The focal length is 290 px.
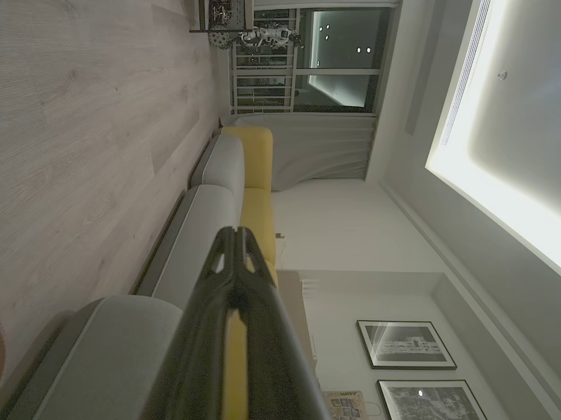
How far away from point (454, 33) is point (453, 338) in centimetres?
300.3

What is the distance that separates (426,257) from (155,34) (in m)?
2.871

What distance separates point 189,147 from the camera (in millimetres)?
2002

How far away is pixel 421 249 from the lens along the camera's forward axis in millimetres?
2996

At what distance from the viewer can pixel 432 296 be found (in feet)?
9.355

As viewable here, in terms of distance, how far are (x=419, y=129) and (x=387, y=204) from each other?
0.981 meters

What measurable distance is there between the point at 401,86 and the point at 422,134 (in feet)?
2.180

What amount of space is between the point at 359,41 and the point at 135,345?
4.045 meters

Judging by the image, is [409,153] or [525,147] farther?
[409,153]

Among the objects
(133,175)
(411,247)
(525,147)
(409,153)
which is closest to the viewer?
(133,175)

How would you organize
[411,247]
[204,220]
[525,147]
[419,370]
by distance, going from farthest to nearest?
[411,247]
[525,147]
[419,370]
[204,220]

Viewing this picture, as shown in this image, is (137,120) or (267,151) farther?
(267,151)

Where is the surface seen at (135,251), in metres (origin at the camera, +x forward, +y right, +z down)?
(1.108, -0.592, 0.172)

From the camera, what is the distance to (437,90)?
11.017ft

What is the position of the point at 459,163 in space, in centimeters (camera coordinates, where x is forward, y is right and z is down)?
(316.0, 183.6, -49.1)

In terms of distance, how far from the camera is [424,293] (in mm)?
2871

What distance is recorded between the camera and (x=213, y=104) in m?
2.999

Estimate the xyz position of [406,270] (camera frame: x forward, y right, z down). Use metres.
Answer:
(2.720, 1.109, 0.543)

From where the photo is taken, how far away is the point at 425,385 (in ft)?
7.007

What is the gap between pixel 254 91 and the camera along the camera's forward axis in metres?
3.629

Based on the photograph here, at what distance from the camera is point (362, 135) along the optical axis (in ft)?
12.819

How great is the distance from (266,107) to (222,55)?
840 mm

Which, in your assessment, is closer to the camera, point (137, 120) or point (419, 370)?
point (137, 120)
